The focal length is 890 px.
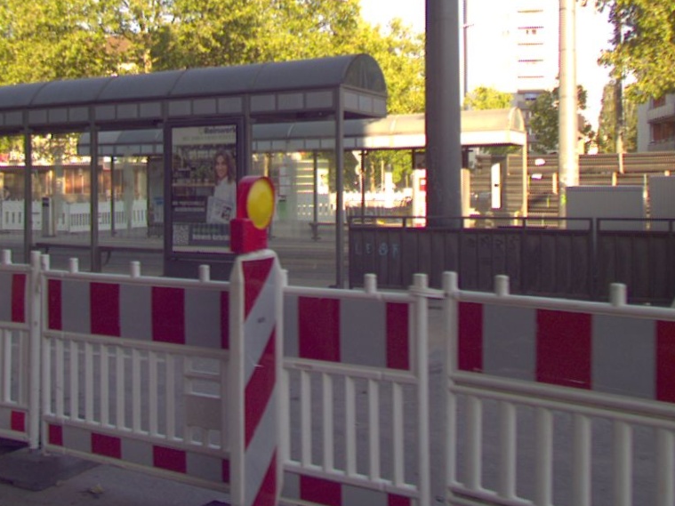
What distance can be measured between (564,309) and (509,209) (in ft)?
3.92

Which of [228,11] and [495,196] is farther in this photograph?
[228,11]

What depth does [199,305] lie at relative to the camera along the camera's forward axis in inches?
403

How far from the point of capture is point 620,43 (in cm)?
3600

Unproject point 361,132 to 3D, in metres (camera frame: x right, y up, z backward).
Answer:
(0.54, 2.72, -20.58)

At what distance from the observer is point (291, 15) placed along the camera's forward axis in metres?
49.9

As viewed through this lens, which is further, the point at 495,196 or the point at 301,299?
the point at 495,196

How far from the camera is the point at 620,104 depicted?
44050 millimetres

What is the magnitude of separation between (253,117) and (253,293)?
2261 millimetres

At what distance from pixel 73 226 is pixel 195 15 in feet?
53.2

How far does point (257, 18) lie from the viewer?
1798 inches

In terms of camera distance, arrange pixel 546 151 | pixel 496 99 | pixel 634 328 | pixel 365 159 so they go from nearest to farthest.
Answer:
pixel 634 328 → pixel 365 159 → pixel 546 151 → pixel 496 99

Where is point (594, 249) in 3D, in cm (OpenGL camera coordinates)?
(269, 5, -988)

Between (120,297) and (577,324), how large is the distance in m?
5.35

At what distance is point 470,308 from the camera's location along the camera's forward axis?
9.90m

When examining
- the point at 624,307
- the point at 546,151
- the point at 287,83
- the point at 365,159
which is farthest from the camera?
the point at 546,151

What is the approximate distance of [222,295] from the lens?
11050 mm

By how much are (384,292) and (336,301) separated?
29.9 inches

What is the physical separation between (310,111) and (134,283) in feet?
11.5

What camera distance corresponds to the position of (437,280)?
1064 centimetres

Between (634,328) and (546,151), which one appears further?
(546,151)

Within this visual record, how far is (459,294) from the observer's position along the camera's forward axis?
10.5 meters

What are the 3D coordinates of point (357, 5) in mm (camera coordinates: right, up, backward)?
(1124, 13804, -50518)
